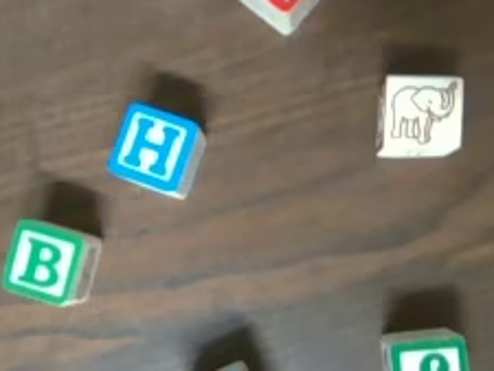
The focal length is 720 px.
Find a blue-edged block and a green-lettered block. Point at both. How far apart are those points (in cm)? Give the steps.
Blue-edged block: pixel (161, 143), depth ≈ 29.1 cm
Green-lettered block: pixel (53, 257), depth ≈ 29.5 cm
Offset in the image plane ≈ 6.5 cm
Depth offset = 29.5 − 29.1 = 0.4 cm
Distance = √(offset in the image plane² + depth offset²) = √(6.5² + 0.4²) = 6.5 cm
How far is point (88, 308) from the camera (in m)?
0.33
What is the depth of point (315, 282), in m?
0.32
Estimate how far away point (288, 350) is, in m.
0.32
